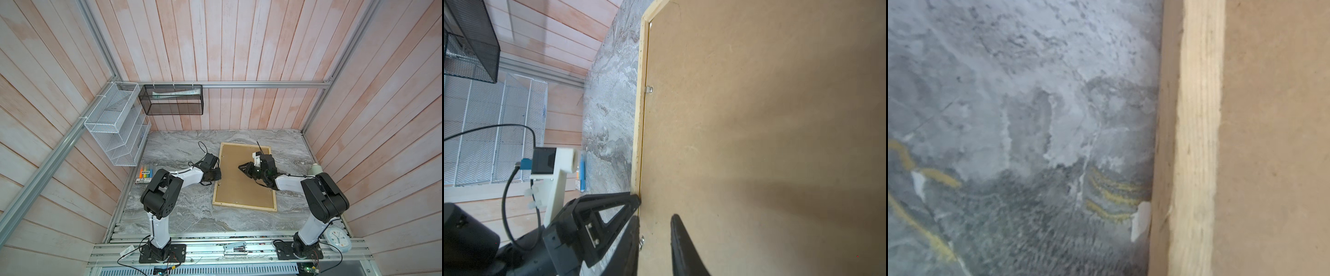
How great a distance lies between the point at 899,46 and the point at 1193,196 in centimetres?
8.7

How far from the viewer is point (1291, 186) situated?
0.320 ft

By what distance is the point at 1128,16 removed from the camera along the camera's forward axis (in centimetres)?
10.3

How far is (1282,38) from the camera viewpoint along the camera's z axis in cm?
9.9

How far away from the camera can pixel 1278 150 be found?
0.320 feet

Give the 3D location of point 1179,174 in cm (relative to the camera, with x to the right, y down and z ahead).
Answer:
(2.0, 1.0, 8.3)

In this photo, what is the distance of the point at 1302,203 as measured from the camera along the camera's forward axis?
0.321 ft

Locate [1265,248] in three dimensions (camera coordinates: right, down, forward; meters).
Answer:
(0.054, 0.036, 0.096)

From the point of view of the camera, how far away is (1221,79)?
0.09 metres

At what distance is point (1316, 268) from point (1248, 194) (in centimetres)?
4.0

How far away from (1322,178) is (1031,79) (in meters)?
0.10

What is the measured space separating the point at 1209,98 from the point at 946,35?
0.07 meters

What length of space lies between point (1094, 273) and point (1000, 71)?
0.06 metres

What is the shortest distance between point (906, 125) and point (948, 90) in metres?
0.01

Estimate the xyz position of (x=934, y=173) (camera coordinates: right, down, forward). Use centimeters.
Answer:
(-4.6, 0.9, 9.5)

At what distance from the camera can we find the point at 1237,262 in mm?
95

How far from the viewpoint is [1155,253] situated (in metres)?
0.09

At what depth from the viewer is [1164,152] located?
3.62 inches
